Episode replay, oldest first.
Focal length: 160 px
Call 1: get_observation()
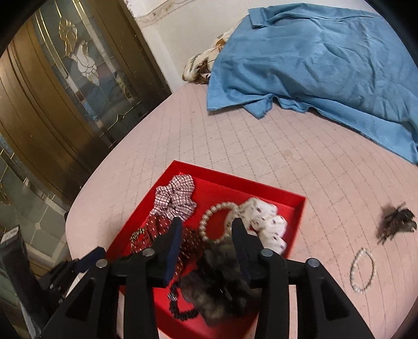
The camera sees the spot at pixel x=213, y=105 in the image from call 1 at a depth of 16.1 inches.
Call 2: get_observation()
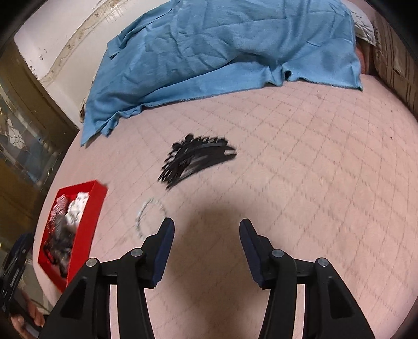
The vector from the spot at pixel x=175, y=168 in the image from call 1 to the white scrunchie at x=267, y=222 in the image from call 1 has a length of 7.6 inches.
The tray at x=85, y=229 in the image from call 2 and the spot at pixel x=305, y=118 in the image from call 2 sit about 16.6 inches from each other.
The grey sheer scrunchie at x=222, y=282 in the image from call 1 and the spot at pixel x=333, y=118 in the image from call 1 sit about 16.5 inches from each other.
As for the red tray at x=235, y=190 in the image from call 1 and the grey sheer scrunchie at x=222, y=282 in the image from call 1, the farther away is the red tray.
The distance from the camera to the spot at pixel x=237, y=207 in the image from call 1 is 8.2 inches.
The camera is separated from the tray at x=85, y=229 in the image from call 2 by 8.5 inches.
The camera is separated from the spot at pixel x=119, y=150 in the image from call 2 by 14.0 inches.
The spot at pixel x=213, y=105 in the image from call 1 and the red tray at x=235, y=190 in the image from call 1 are 10.6 inches apart.
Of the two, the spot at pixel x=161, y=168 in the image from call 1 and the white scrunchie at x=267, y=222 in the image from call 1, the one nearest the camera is the white scrunchie at x=267, y=222 in the image from call 1.
